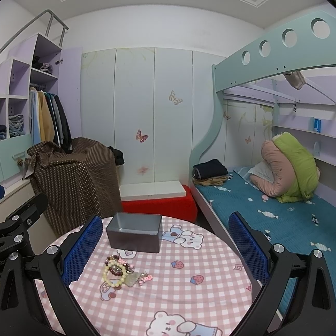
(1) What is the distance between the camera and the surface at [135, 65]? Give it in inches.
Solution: That's 54.0 in.
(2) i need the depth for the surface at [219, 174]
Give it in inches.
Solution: The camera is 59.8 in from the surface at [219, 174].
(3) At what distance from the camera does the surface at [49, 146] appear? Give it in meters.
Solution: About 1.006 m.
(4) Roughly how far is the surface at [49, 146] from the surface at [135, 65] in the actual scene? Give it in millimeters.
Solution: Best guess: 1130 mm.
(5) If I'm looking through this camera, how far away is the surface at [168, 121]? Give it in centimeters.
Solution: The surface at [168, 121] sits about 159.4 cm away.
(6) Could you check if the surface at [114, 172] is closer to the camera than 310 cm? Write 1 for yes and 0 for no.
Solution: 1
